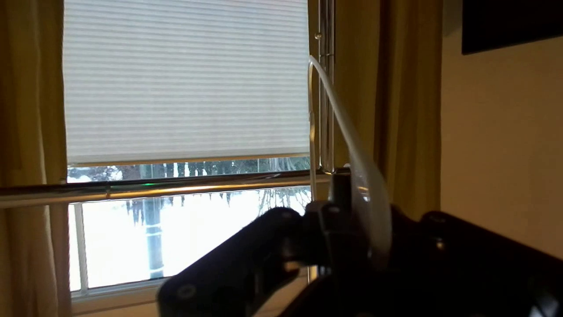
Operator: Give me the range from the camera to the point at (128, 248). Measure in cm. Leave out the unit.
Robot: 128.6
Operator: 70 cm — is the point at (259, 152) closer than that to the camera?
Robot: no
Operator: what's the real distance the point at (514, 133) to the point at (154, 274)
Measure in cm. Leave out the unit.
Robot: 164.8
